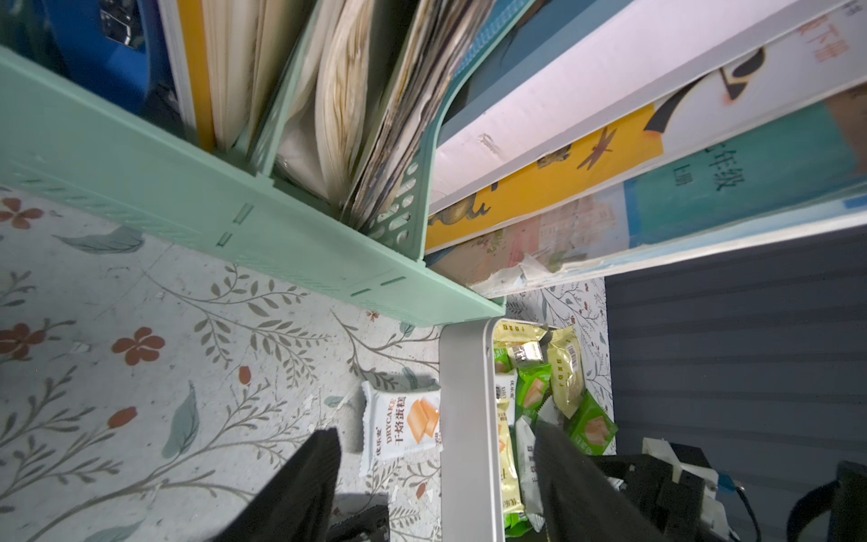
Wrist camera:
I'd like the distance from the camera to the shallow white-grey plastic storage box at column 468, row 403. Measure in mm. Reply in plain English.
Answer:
From the lens, the shallow white-grey plastic storage box at column 468, row 403 is about 250 mm away.
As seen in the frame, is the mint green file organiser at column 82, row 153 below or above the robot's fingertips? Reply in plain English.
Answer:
The mint green file organiser at column 82, row 153 appears above the robot's fingertips in the frame.
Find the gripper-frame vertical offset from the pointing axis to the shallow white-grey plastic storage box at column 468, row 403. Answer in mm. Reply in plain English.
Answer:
For the arm to point straight at the shallow white-grey plastic storage box at column 468, row 403, its up/down shift in the end effector's frame is 117 mm down.
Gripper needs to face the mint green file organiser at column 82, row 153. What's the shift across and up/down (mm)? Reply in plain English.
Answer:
To face the mint green file organiser at column 82, row 153 head-on, the hand should translate 119 mm to the left and 75 mm up.
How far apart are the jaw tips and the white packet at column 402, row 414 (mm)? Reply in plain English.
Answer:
The white packet at column 402, row 414 lies roughly 137 mm from the fingertips.
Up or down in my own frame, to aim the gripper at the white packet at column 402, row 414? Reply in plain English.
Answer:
To aim directly at the white packet at column 402, row 414, the end effector must shift, in its own frame, down.
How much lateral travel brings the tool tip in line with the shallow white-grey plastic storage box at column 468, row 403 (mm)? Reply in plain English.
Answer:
The left/right displacement of the shallow white-grey plastic storage box at column 468, row 403 relative to the tool tip is 29 mm to the right.
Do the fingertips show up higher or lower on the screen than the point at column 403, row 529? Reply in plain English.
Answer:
In the picture, the fingertips appear higher than the point at column 403, row 529.
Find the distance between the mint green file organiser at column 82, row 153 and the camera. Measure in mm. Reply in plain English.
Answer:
The mint green file organiser at column 82, row 153 has a depth from the camera of 103 mm.
